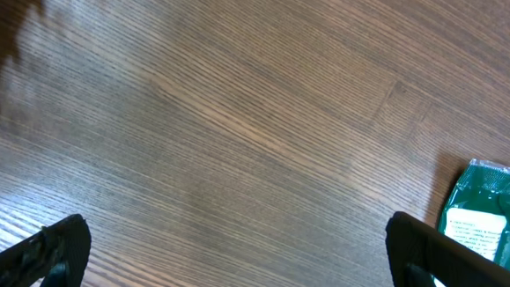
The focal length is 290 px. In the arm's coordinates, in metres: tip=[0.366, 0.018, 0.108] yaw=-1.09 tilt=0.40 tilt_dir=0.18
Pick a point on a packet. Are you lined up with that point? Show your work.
Packet: pixel (479, 221)
Going straight down, the gripper lands at: (217, 161)
Gap right in the image ≈ 0.226 m
Gap up in the image ≈ -0.056 m
Image right, in the arm's axes = (cos(yaw), sin(yaw)) = (cos(-1.09), sin(-1.09)) = (0.462, -0.887)
Image up, in the arm's axes = (-sin(yaw), cos(yaw)) = (0.887, 0.462)
Move = gap right · image right + gap up · image up = 0.226 · (0.462, -0.887) + (-0.056) · (0.887, 0.462) = (0.055, -0.226) m
New position = tip + move = (0.366, 0.018) + (0.055, -0.226) = (0.421, -0.208) m
Length of the move = √(0.055² + (-0.226)²) = 0.233 m
Lined up (within 0.02 m)? 0.233 ≥ 0.02, so no
